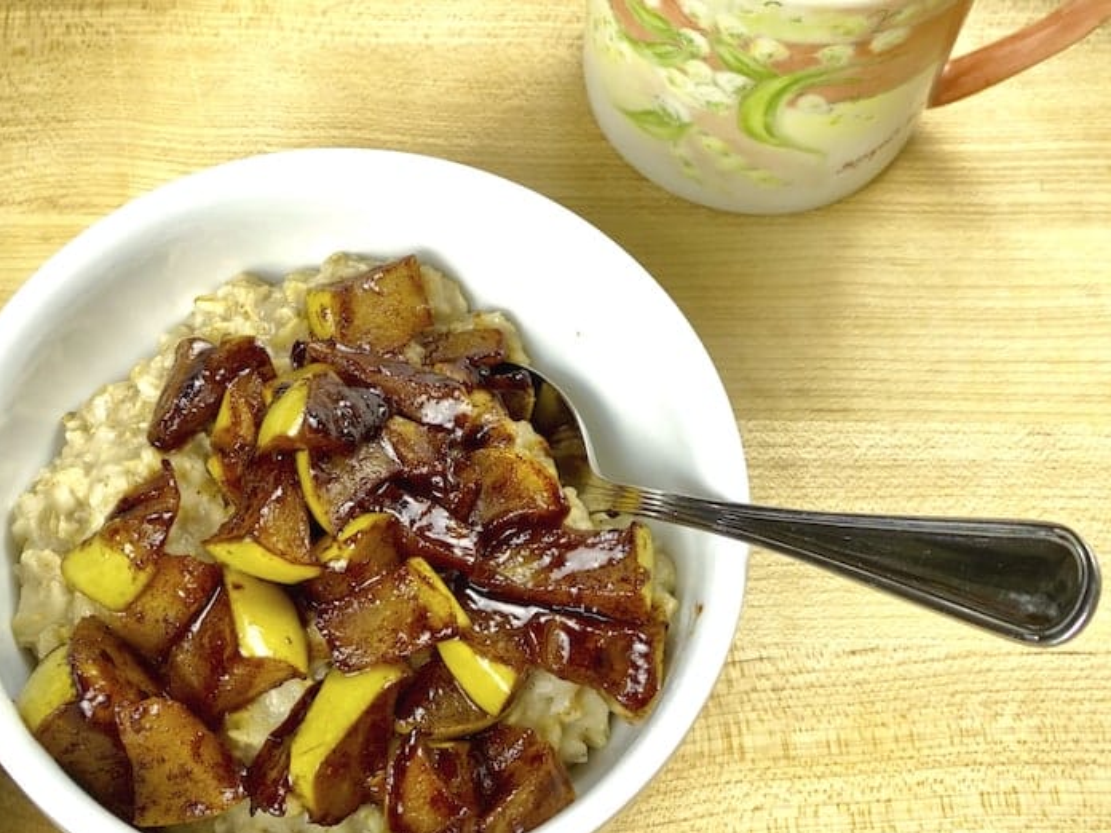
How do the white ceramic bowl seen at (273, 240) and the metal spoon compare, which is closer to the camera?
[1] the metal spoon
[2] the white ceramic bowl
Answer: 1
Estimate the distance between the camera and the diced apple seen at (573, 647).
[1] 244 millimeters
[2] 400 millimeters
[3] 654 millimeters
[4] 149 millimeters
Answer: 2
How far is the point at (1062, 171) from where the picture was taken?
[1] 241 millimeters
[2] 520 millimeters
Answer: 2
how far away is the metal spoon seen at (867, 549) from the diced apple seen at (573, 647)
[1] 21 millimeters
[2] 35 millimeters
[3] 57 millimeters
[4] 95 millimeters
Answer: 3
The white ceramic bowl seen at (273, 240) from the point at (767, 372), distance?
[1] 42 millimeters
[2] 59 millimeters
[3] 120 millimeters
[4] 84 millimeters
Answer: 3
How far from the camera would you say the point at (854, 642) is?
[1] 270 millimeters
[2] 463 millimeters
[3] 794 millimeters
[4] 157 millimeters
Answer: 2
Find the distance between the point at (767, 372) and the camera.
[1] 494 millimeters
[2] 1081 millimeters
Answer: 1
